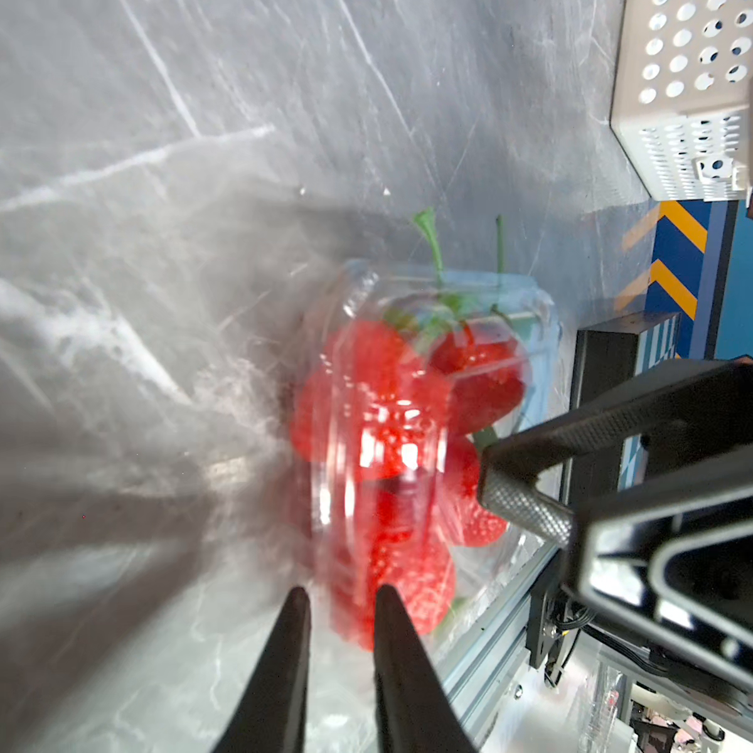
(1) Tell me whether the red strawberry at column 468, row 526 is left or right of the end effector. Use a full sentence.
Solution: To center on the red strawberry at column 468, row 526, the arm must translate right.
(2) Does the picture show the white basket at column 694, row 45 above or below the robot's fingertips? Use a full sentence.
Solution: The white basket at column 694, row 45 appears above the robot's fingertips in the picture.
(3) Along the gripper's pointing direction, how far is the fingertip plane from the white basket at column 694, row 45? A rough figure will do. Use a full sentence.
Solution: Along the tool axis, the white basket at column 694, row 45 sits beyond the tool tip by 27 cm.
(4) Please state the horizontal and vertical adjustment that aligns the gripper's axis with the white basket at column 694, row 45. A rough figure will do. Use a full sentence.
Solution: In the end effector's frame, pointing the fingers straight at the white basket at column 694, row 45 calls for a shift of 23 cm right and 14 cm up.
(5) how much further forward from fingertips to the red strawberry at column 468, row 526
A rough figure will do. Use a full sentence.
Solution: Along the tool axis, the red strawberry at column 468, row 526 sits beyond the tool tip by 3 cm.
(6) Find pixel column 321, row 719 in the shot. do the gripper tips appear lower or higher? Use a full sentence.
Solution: The gripper tips are higher in the shot.
